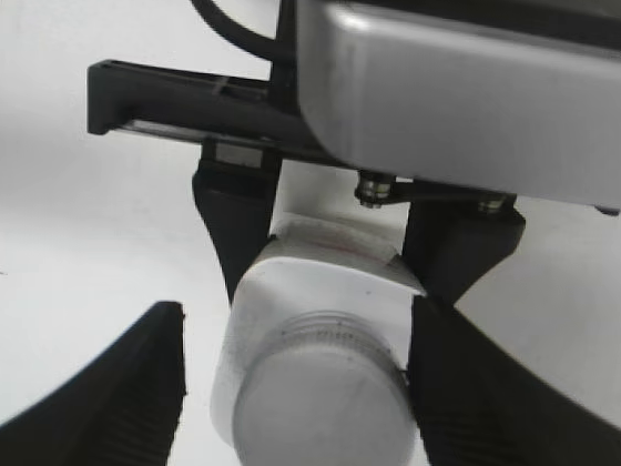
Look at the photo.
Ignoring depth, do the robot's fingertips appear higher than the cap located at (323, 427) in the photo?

yes

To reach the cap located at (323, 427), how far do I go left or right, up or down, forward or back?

0.5 cm right, 1.0 cm down and 1.5 cm back

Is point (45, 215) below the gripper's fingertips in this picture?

no

